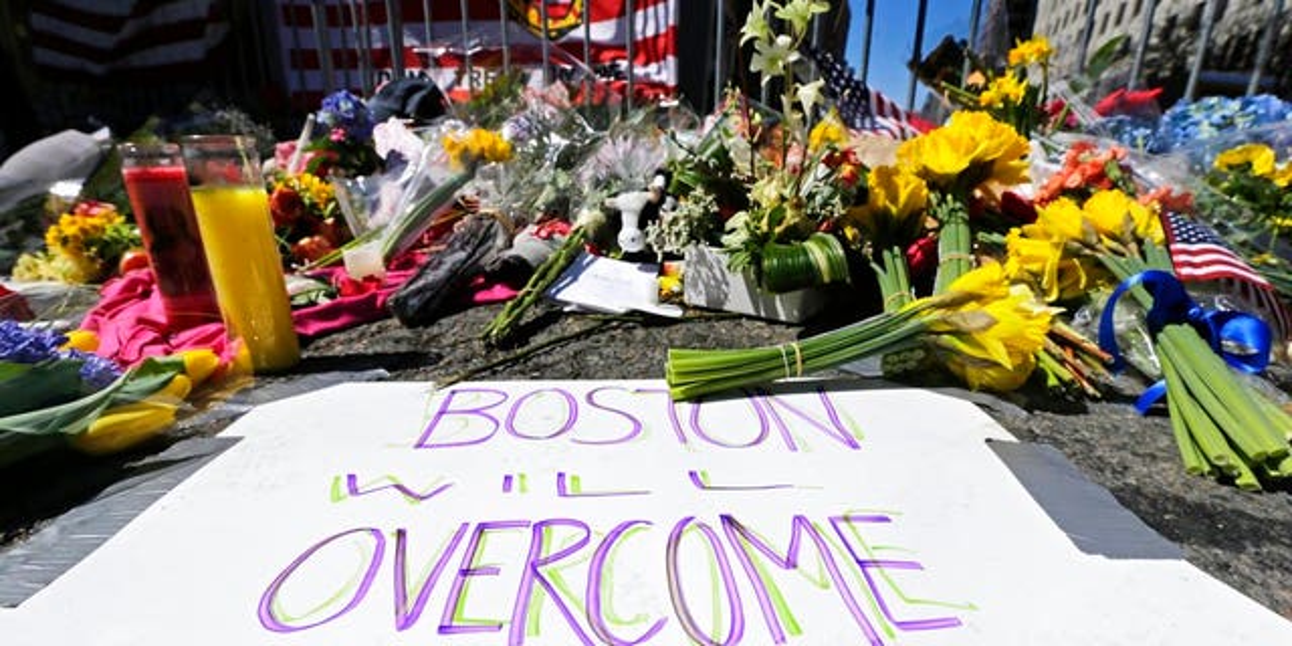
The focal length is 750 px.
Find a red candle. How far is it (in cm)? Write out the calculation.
Pixel: (170, 233)
Edge pixels: (144, 146), (196, 324)
Apparent size = √((196 - 144)² + (324 - 146)²) = 185 px
Physical size ≈ 18.4 cm
Distance = focal length × physical size / apparent size = 750 × 18.4 / 185 = 74.6 cm
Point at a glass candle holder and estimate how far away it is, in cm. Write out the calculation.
Pixel: (241, 247)
Edge pixels: (210, 136), (275, 370)
Apparent size = √((275 - 210)² + (370 - 136)²) = 243 px
Physical size ≈ 21.8 cm
Distance = focal length × physical size / apparent size = 750 × 21.8 / 243 = 67.3 cm
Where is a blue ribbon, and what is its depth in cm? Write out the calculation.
Pixel: (1194, 315)
Edge pixels: (1105, 309), (1272, 344)
Apparent size = √((1272 - 1105)² + (344 - 309)²) = 171 px
Physical size ≈ 13.7 cm
Distance = focal length × physical size / apparent size = 750 × 13.7 / 171 = 60.1 cm
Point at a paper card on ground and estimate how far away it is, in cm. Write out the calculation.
Pixel: (612, 287)
Edge pixels: (558, 279), (681, 309)
Apparent size = √((681 - 558)² + (309 - 279)²) = 127 px
Physical size ≈ 15.1 cm
Distance = focal length × physical size / apparent size = 750 × 15.1 / 127 = 89.2 cm
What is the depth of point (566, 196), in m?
1.103
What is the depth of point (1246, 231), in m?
0.820
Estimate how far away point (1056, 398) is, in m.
0.646
